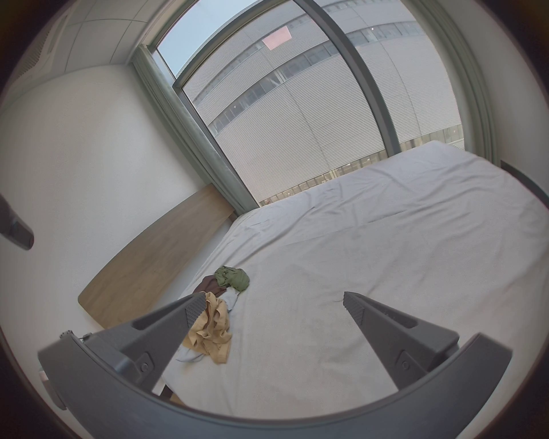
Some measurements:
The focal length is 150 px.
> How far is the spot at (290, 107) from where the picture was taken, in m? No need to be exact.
About 1.01 m.
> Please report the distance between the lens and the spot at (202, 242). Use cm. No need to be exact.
About 117 cm.
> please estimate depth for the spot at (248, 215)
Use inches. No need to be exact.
About 57 in.
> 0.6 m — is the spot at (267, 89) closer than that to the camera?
No.
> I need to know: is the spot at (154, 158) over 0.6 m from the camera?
Yes.
